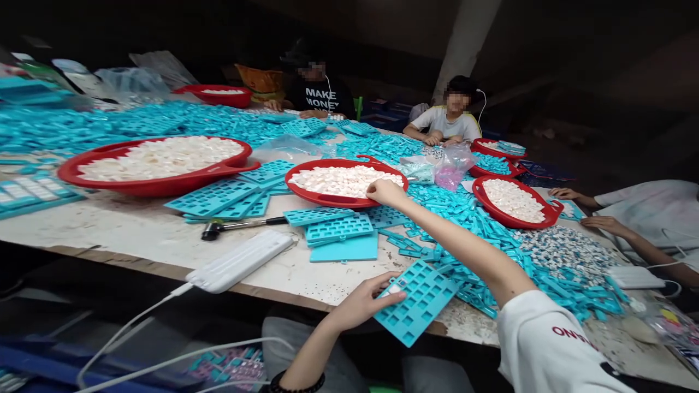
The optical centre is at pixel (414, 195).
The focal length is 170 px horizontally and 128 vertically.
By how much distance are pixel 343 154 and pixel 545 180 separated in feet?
3.325

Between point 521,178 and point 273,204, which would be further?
point 521,178

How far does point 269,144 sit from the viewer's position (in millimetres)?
738

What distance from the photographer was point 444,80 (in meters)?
2.114

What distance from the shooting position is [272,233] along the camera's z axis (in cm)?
39.1

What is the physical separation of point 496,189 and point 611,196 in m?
0.817

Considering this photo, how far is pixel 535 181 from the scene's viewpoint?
90.3cm

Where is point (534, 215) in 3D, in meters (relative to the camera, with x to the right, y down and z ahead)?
(0.393, 0.085, 0.572)

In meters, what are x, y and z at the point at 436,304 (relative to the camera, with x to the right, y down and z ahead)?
(0.038, 0.253, 0.306)

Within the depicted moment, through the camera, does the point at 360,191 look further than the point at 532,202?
No

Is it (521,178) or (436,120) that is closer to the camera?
(521,178)

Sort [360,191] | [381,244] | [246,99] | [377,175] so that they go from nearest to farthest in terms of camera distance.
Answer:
[381,244] → [360,191] → [377,175] → [246,99]

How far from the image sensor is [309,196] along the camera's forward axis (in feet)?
1.348

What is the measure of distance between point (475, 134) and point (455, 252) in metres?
1.201

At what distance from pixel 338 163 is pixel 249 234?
0.337 meters

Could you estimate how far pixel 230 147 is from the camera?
0.526 meters

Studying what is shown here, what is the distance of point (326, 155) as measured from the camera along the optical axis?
0.755 meters

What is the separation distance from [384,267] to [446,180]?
461 millimetres

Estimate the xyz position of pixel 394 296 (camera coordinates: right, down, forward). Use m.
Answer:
(-0.032, 0.219, 0.285)

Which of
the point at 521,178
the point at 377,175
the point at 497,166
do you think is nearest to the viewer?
the point at 377,175

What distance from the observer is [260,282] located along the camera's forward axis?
327 millimetres

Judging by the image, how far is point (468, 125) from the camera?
120.6cm

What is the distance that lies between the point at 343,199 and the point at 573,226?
0.850 m
